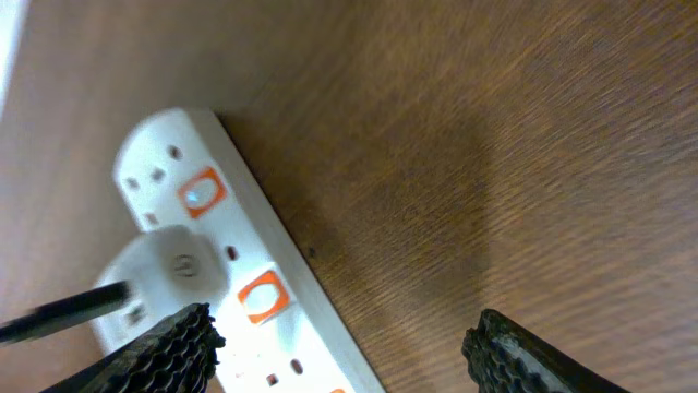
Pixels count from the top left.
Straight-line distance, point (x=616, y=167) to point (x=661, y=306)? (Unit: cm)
4.2
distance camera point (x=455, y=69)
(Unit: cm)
12.1
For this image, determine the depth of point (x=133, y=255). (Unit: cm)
13.3
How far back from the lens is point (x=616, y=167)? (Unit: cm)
10.2
